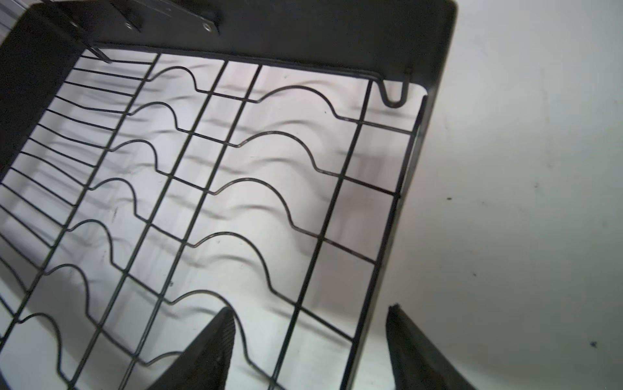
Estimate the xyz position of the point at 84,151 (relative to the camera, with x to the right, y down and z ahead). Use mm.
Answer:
(-235, -39, 227)

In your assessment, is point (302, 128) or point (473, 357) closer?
point (473, 357)

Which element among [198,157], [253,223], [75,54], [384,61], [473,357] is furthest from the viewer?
[75,54]

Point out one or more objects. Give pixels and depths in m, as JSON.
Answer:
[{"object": "dish rack", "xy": [303, 30], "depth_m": 0.131}]

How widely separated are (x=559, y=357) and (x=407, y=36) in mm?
160

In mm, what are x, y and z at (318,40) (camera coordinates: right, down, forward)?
(5, -86, 133)

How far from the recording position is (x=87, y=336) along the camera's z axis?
0.165 metres

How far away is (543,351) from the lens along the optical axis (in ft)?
0.333

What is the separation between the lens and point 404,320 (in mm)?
79

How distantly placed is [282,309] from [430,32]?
16.4 centimetres

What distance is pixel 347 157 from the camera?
5.62 inches

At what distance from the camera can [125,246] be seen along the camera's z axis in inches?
6.80

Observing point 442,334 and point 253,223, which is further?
point 253,223

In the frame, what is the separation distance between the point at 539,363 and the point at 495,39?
0.175 meters

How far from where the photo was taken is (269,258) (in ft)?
0.476

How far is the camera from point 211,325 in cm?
8.0

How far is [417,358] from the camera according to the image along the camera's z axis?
0.210 ft

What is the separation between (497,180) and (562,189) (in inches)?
1.12
